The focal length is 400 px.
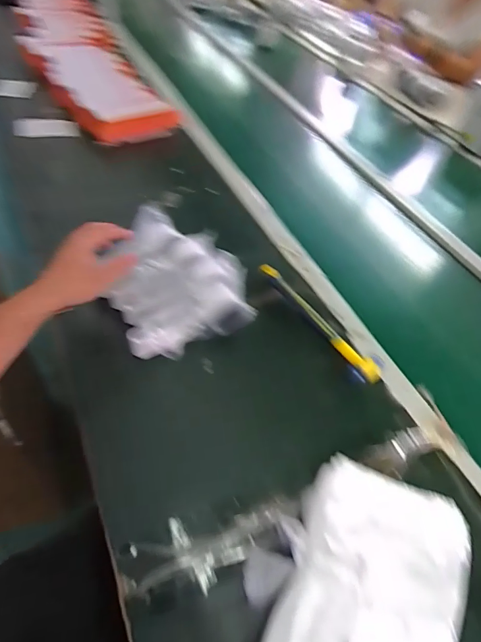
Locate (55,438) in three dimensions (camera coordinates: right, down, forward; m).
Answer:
(-0.352, 0.224, 0.768)

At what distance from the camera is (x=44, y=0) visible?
141.3 centimetres

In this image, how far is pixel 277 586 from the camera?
0.374 m

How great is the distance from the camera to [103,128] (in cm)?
95.2

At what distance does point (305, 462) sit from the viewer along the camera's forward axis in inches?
21.11

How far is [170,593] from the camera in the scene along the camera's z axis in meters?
0.396

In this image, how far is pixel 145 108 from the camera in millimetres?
963

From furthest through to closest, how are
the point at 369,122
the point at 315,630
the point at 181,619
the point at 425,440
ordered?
the point at 369,122 → the point at 425,440 → the point at 181,619 → the point at 315,630

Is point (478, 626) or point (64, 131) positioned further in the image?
point (64, 131)

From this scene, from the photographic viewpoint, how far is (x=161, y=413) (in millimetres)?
581

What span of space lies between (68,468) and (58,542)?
123 millimetres

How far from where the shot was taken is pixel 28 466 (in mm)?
744

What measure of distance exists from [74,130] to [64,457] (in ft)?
2.408

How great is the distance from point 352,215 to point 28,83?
1.316 metres

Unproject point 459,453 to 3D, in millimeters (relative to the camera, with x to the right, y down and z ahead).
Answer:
(288, 174, 531)

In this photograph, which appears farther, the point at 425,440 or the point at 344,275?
the point at 344,275

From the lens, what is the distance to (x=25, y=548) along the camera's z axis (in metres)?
0.669

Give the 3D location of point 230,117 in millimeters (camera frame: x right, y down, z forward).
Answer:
(-40, -852, 1690)

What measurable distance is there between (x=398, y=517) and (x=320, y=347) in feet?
0.844

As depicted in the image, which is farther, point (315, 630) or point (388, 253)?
point (388, 253)

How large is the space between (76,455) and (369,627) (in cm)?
59.7

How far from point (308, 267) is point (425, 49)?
4.354 ft

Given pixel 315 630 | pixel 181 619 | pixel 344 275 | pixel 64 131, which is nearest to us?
pixel 315 630
